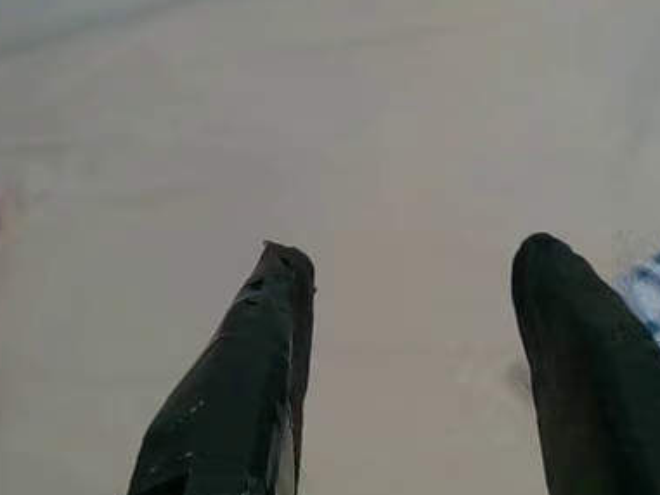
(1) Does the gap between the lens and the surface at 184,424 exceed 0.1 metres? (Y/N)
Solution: N.
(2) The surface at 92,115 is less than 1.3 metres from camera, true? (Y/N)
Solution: Y.
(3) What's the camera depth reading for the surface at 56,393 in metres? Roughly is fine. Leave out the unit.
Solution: 0.49
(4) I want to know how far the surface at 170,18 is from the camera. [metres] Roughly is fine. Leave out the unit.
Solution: 0.81
